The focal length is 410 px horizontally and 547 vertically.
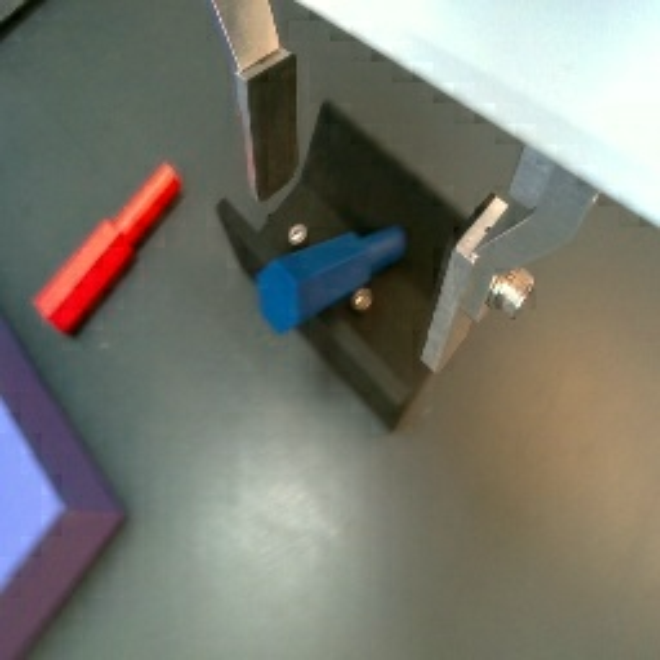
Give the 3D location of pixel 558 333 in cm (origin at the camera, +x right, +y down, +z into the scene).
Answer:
(13.4, 0.0, 22.7)

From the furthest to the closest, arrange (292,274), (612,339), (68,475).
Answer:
(612,339), (68,475), (292,274)

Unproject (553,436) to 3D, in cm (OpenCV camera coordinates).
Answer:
(12.2, 4.1, 21.2)

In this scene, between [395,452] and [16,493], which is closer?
[16,493]

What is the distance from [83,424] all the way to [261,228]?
13.6 centimetres

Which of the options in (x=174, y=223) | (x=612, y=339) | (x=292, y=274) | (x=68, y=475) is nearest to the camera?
(x=292, y=274)

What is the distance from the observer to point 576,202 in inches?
3.38

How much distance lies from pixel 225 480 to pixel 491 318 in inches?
6.48

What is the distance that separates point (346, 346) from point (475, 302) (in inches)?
3.06

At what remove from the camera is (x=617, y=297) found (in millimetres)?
230

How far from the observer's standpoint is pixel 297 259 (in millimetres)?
161

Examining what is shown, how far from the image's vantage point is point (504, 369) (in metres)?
0.223

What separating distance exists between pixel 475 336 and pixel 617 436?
0.080 metres

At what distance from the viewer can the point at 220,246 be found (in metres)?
0.260

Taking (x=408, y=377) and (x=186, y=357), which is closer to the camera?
(x=408, y=377)

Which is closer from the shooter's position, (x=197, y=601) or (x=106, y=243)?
(x=197, y=601)

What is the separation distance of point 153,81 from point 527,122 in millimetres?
311

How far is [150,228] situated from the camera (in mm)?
268

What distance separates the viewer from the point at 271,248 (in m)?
0.200

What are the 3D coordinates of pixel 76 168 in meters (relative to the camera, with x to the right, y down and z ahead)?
(-0.177, -0.088, 0.287)

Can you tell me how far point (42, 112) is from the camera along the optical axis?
305 mm

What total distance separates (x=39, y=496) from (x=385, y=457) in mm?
160

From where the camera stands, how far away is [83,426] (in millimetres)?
233
